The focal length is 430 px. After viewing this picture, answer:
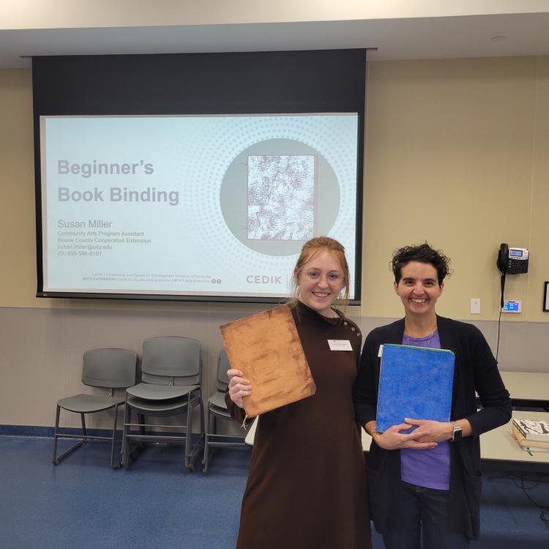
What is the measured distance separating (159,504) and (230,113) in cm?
292

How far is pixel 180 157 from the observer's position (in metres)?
3.52

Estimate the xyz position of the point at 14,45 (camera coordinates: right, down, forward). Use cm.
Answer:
(-202, -178, 331)

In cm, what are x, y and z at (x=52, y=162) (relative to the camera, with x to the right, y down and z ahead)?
(-187, -95, 360)

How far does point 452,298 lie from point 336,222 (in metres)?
1.16

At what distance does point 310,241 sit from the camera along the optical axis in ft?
4.66

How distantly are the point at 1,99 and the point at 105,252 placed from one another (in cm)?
173

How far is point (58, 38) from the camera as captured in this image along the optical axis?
10.5 feet

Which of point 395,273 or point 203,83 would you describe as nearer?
point 395,273

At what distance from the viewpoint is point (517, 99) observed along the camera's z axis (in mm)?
3385

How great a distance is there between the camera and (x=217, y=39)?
3145mm

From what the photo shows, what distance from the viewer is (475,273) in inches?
138

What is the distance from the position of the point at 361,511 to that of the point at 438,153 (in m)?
2.96

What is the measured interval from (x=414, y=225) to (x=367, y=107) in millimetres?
1055

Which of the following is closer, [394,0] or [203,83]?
[394,0]

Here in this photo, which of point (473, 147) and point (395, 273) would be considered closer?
point (395, 273)

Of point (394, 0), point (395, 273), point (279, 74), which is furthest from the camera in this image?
point (279, 74)

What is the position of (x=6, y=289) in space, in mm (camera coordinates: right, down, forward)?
(-2442, 137, 3887)

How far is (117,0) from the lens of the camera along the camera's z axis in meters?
2.98

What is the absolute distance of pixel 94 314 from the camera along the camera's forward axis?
380 cm

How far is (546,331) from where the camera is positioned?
3.46m

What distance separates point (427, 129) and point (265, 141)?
1324 mm

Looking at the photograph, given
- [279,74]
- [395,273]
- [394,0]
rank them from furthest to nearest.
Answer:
[279,74] → [394,0] → [395,273]
